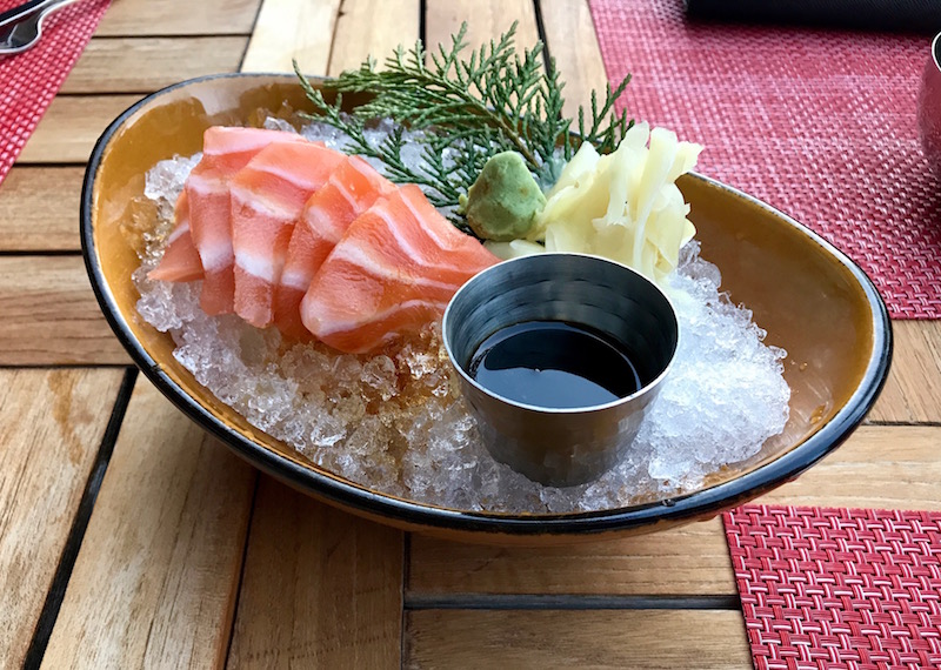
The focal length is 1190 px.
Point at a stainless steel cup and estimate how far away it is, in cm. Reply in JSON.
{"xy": [578, 306], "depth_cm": 31.7}
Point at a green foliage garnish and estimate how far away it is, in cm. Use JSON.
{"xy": [468, 112], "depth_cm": 39.7}
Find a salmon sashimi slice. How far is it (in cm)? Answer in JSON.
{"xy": [391, 274], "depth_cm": 32.7}
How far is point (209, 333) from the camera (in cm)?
34.4
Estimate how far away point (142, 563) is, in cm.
32.1
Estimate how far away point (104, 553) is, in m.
0.324
